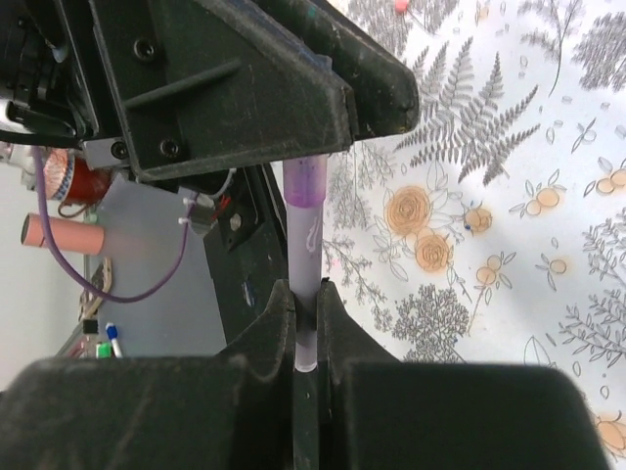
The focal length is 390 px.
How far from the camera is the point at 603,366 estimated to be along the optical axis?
20.2 centimetres

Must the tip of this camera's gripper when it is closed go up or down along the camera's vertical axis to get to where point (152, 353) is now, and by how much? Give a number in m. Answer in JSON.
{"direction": "down", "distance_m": 0.148}

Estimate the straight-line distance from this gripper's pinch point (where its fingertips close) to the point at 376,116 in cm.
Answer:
7.4

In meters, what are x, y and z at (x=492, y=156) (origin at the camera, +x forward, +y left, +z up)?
(0.264, -0.124, 0.057)

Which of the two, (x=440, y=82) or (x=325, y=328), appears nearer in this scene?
(x=325, y=328)

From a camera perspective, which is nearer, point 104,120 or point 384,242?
point 104,120

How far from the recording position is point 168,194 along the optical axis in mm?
619

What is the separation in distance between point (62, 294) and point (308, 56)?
1.26 metres

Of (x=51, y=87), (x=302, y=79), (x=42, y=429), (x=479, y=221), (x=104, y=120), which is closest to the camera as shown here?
(x=42, y=429)

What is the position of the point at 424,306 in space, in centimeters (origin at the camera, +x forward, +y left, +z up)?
(27.9, -8.1, -4.9)

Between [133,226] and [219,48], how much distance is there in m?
0.67

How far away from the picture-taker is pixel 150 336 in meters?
0.57

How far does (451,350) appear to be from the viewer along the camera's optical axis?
0.26m

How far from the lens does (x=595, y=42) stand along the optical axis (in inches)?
9.19

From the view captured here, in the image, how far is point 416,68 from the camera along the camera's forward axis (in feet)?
1.06

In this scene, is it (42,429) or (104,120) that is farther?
(104,120)

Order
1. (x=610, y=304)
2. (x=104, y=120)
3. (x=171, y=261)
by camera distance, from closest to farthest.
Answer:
(x=104, y=120) → (x=610, y=304) → (x=171, y=261)

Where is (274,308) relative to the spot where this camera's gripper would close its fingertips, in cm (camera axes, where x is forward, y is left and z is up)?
(-3.9, 1.0, -0.1)

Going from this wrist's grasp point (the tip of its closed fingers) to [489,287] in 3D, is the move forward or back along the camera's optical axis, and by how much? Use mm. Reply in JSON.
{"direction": "forward", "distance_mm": 101}

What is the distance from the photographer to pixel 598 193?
218mm

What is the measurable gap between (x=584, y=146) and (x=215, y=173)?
1.179 feet

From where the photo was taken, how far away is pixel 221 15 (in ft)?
0.32

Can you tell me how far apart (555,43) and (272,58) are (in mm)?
247

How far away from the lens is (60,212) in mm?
828

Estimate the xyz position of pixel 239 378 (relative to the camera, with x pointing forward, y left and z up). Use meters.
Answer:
(0.042, 0.008, -0.015)

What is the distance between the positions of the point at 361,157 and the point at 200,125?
9.70 inches

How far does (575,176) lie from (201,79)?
223 mm
